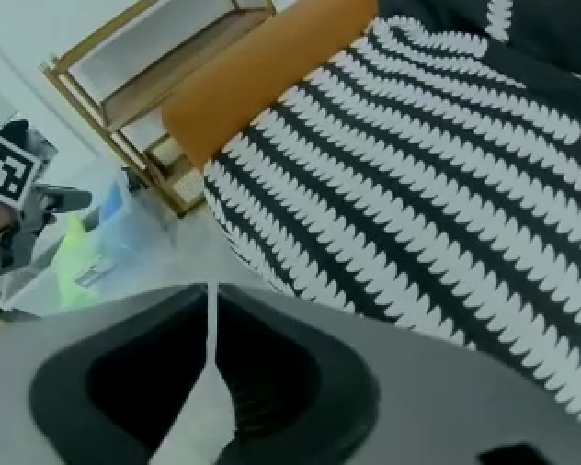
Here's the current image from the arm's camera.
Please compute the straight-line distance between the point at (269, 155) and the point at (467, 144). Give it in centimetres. about 29.6 cm
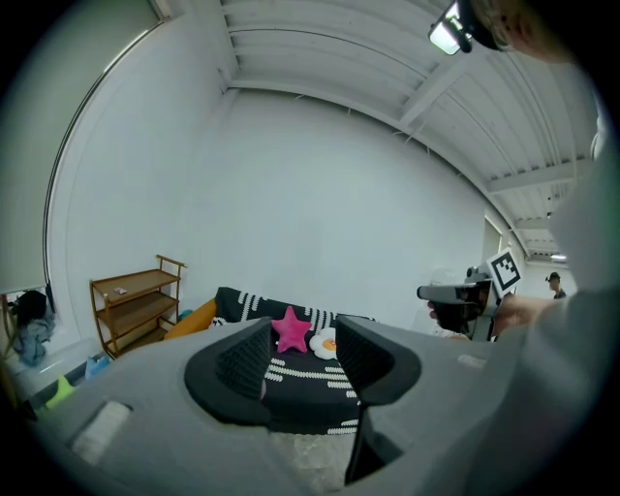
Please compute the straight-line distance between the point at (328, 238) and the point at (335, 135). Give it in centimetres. about 120.0 cm
